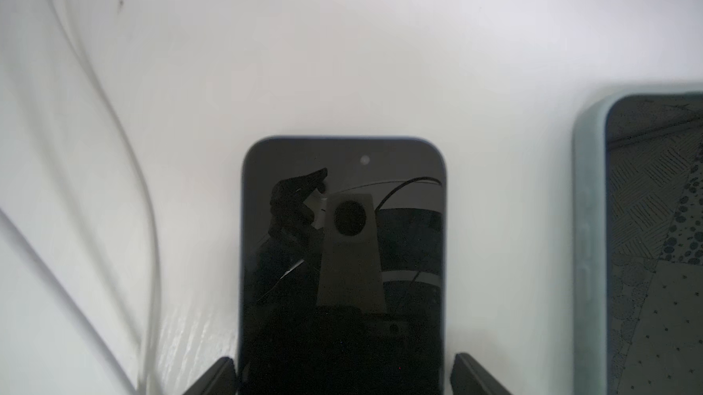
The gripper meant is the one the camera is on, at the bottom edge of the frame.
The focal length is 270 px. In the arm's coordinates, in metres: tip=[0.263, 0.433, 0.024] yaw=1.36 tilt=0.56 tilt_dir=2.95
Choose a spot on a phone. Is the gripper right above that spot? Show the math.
Phone: pixel (341, 355)
Going straight down, the gripper lands at: (343, 370)
Gap right in the image ≈ 0.000 m
Gap up in the image ≈ 0.007 m
Image right, in the arm's axes = (cos(yaw), sin(yaw)) = (cos(1.36), sin(1.36)) = (0.209, 0.978)
Image up, in the arm's axes = (-sin(yaw), cos(yaw)) = (-0.978, 0.209)
Move = gap right × image right + gap up × image up = 0.000 × (0.209, 0.978) + 0.007 × (-0.978, 0.209) = (-0.007, 0.001) m
Target = tip + move = (0.263, 0.433) + (-0.007, 0.001) = (0.256, 0.434) m
Distance to move = √((-0.007)² + 0.001²) = 0.007 m
Lined up (within 0.02 m)? 0.007 < 0.02, so yes
